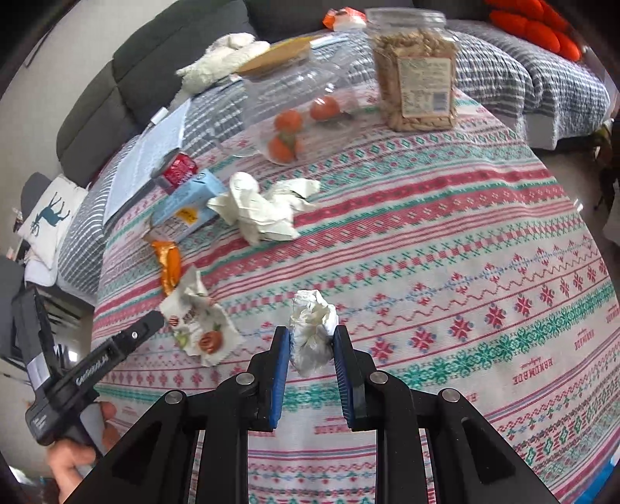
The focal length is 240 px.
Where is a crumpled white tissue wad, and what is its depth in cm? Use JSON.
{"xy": [313, 330], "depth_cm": 11.7}
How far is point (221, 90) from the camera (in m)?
0.33
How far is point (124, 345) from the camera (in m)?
0.13
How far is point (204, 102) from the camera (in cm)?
34.2
